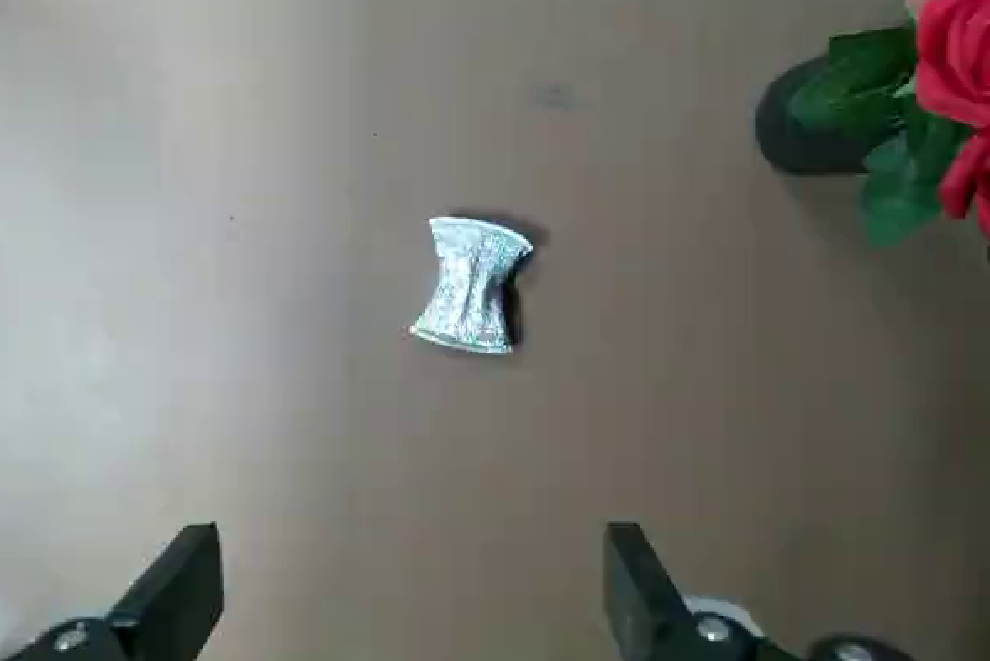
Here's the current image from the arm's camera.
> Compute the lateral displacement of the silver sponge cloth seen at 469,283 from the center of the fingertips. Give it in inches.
Should be 0.8 in to the right.
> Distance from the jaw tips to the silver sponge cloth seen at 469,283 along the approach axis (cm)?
Approx. 44.2 cm.
